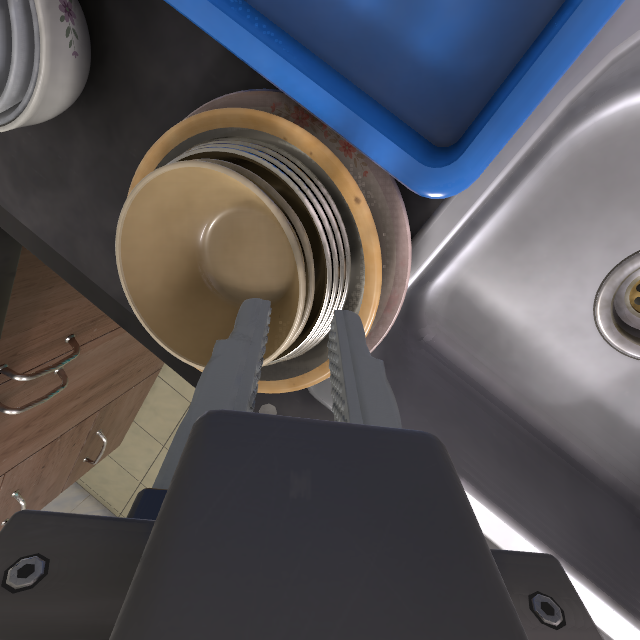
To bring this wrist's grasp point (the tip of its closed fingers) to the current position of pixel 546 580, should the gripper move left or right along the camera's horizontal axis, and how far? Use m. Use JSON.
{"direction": "right", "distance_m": 0.041}

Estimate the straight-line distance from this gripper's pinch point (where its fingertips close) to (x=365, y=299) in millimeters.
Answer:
59

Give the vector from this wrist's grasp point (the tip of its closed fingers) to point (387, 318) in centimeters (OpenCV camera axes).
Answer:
(4.9, -0.2, 8.0)

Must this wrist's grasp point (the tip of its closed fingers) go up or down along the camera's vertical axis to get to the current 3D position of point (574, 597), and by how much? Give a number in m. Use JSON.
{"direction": "down", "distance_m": 0.038}

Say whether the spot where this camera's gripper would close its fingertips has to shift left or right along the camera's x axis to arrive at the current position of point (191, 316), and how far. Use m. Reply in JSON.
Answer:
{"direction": "left", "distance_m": 0.069}

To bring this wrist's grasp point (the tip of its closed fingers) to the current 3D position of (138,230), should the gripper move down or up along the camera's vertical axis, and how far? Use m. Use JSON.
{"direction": "up", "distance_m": 0.049}

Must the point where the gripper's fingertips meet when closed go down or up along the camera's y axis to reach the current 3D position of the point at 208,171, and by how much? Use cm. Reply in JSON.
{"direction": "up", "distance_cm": 7.0}

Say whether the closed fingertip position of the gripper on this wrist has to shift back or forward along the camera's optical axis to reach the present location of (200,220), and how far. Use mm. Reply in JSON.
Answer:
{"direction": "forward", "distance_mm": 73}

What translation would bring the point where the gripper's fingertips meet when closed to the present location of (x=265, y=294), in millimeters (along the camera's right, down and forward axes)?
(-25, -17, 83)

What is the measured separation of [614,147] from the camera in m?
0.34

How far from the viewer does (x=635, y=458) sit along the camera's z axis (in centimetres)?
42.9

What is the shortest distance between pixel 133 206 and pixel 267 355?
0.10 m

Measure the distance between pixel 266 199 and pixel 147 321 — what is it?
0.345 ft

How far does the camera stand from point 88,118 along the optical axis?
32.2 cm

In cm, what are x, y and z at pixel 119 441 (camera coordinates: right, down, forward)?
(-78.0, 47.3, 158.6)

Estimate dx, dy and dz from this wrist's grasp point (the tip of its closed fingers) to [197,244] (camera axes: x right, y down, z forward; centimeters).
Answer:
(-6.7, -4.8, 8.2)

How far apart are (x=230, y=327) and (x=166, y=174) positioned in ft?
0.30

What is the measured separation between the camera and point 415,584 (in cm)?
3.3

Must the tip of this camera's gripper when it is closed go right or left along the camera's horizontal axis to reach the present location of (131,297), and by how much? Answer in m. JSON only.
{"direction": "left", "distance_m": 0.097}

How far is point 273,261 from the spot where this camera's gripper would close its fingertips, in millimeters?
84
